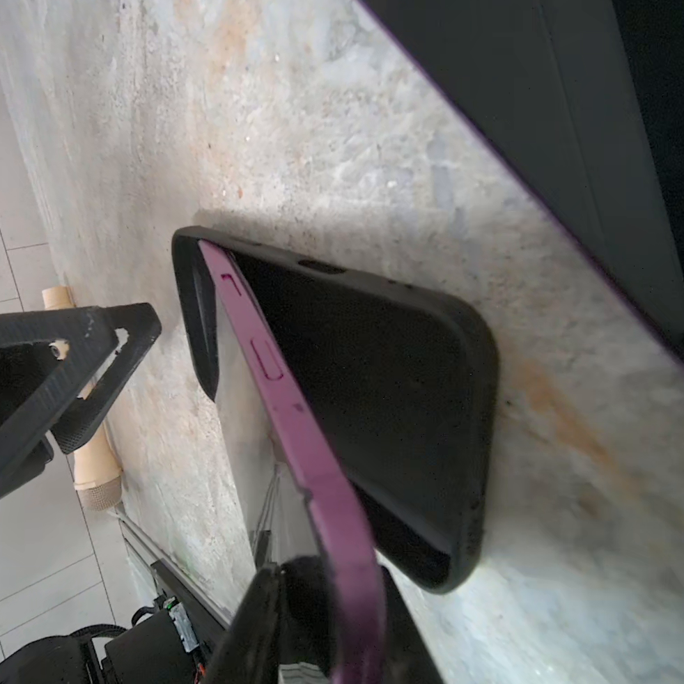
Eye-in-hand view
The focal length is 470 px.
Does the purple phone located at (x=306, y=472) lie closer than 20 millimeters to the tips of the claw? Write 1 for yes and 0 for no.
0
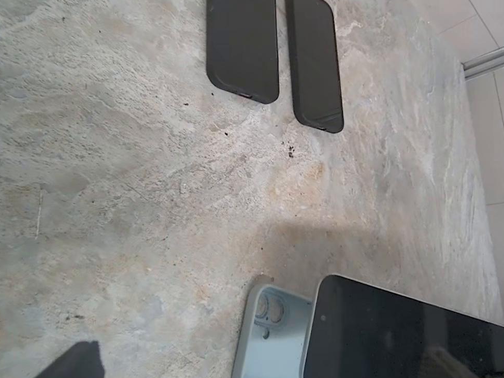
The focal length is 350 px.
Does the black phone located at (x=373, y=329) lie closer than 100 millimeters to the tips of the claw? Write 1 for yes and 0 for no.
0
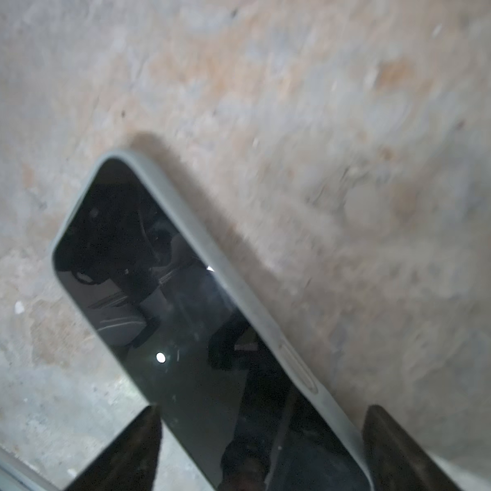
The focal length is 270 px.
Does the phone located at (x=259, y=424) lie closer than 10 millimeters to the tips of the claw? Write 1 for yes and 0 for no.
0
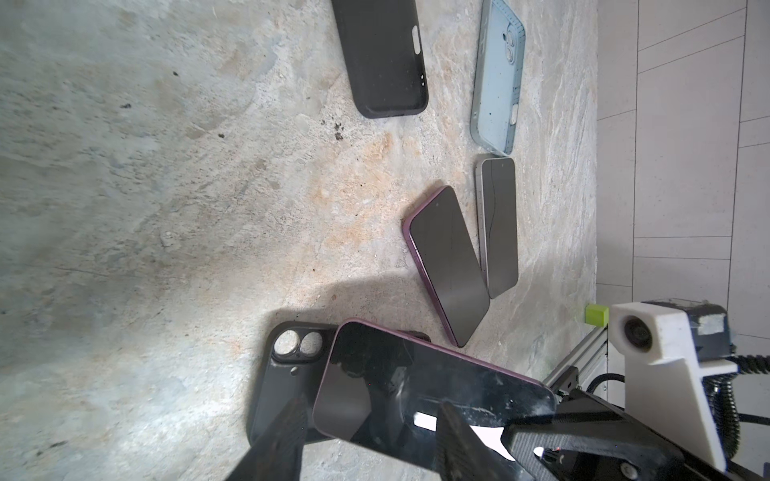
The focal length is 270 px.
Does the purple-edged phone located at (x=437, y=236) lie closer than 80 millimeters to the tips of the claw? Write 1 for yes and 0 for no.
0
